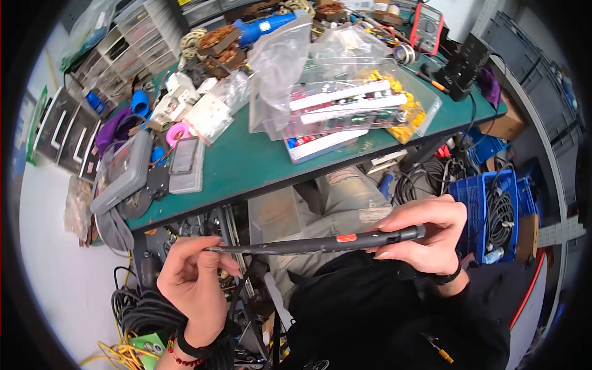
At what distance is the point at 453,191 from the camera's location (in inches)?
36.17

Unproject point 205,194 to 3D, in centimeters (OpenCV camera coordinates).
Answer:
(-16.0, 2.3, 28.8)

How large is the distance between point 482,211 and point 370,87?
3.217ft

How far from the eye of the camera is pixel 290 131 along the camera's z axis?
242mm

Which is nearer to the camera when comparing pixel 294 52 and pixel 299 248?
pixel 299 248

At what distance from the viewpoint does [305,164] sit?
11.63 inches

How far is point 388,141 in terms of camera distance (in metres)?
0.302

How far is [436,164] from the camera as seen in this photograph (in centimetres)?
99.8

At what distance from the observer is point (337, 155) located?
0.298 meters

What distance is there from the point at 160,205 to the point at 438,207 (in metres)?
0.408

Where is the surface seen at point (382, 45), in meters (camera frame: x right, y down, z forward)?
(0.172, -0.290, 0.304)

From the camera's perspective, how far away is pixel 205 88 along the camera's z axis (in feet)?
1.124

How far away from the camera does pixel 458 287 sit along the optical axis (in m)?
0.220

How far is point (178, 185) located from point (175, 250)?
6.82 inches

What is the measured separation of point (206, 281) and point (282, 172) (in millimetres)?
194

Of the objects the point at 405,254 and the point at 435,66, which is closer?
the point at 405,254

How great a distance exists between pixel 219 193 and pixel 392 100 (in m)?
0.292

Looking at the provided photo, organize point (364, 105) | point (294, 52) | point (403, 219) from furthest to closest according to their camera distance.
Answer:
point (364, 105) > point (294, 52) > point (403, 219)

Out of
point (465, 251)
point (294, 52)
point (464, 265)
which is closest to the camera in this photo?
point (294, 52)

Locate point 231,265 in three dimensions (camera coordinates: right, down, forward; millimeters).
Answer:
(-72, 88, 174)

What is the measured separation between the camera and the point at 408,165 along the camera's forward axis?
3.371 feet

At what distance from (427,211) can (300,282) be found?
346 millimetres

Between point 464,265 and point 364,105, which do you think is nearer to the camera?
point 364,105
